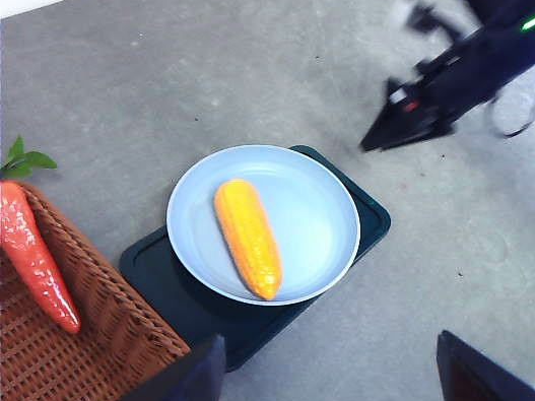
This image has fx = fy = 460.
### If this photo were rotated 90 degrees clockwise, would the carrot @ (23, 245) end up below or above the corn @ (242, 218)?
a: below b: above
b: above

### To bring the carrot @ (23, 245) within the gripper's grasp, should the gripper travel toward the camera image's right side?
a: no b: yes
a: no

